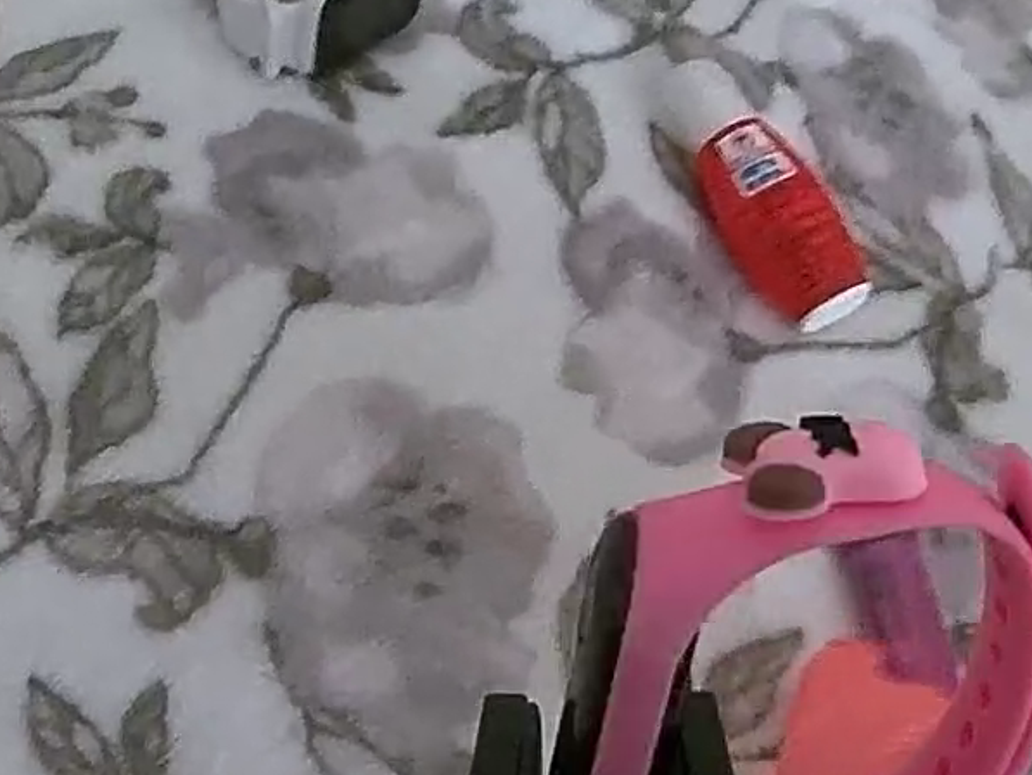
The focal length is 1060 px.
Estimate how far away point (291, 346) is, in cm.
21.7
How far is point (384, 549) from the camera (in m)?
0.210
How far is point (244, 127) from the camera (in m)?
0.230
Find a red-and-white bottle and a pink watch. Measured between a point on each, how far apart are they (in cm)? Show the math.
Red-and-white bottle: at (777, 222), depth: about 24.9 cm
Pink watch: at (834, 480), depth: about 9.5 cm
Difference across the image: about 6.3 cm
Depth difference = 24.9 - 9.5 = 15.4 cm
Distance = sqrt(difference across the image^2 + depth difference^2) = sqrt(6.3^2 + 15.4^2) = 16.6 cm
